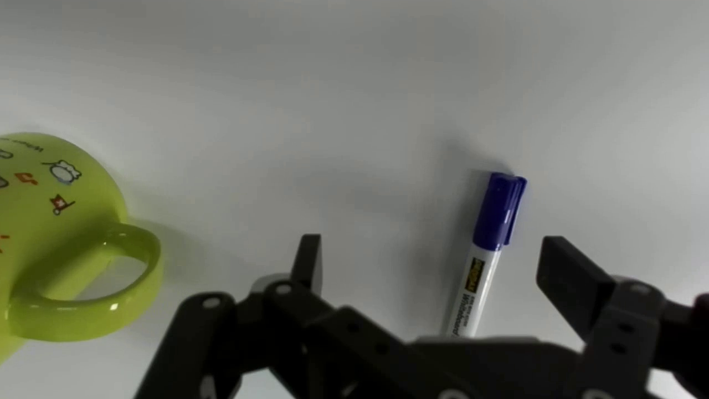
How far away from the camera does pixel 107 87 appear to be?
0.193 metres

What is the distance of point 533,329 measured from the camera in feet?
0.786

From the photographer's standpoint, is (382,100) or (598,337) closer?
(598,337)

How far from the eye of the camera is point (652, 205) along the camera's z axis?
211mm

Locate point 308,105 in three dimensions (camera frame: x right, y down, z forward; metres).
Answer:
(-0.023, -0.046, 0.195)

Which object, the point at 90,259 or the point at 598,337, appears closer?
the point at 598,337

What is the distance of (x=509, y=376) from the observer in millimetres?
86

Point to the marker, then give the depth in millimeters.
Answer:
(481, 272), 210 millimeters

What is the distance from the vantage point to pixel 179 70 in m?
0.190

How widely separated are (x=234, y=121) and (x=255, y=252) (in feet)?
0.238

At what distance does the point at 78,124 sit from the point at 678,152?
0.295 meters

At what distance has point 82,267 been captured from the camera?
0.587 feet

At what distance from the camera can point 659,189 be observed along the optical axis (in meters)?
0.207

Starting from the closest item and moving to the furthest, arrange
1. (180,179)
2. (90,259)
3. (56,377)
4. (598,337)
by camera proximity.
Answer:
(598,337), (90,259), (180,179), (56,377)

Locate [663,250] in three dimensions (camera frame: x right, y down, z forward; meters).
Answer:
(0.166, 0.026, 0.220)

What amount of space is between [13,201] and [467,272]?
0.200 metres

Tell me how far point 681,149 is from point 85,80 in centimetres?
28.9

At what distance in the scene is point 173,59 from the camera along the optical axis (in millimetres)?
188
